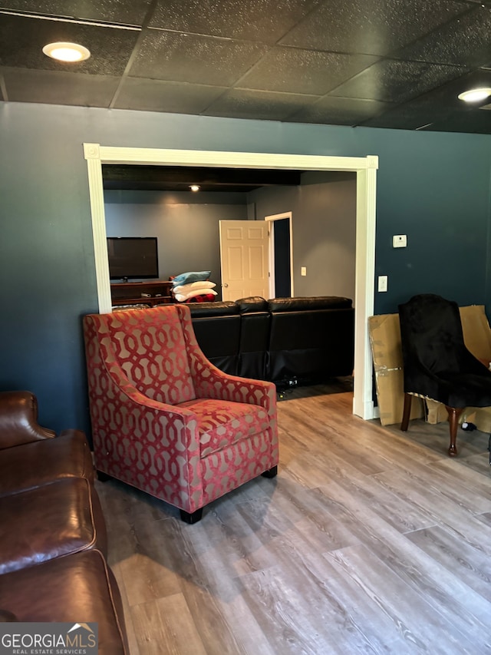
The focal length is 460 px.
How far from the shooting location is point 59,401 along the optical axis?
3.01 meters

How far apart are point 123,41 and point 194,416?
1719mm

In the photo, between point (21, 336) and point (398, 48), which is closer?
point (398, 48)

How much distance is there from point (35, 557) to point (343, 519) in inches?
61.2

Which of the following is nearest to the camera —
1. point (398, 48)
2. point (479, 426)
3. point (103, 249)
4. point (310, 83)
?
point (398, 48)

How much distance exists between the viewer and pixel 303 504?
8.46 ft

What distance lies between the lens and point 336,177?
18.8ft

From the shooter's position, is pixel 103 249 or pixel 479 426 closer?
pixel 103 249

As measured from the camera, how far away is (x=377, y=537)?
2.26 metres

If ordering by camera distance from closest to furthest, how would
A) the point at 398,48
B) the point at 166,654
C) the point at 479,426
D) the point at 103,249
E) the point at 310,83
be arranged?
the point at 166,654 → the point at 398,48 → the point at 310,83 → the point at 103,249 → the point at 479,426

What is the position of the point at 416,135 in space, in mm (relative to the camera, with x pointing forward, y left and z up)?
(3686, -1365, 1527)

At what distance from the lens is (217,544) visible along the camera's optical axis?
2258 millimetres

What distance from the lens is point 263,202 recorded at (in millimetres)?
7988

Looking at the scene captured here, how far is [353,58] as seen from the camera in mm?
2215

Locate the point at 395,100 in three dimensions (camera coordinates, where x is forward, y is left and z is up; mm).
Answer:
(2871, -930, 1408)

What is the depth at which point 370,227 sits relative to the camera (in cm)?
362

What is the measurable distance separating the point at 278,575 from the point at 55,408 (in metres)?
1.79

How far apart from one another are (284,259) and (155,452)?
6085 mm

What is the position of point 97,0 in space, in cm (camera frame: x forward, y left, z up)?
(162, 52, 114)

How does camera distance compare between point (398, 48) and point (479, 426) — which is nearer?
point (398, 48)

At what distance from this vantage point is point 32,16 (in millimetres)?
1725

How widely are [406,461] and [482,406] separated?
59cm

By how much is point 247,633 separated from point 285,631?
0.14 meters
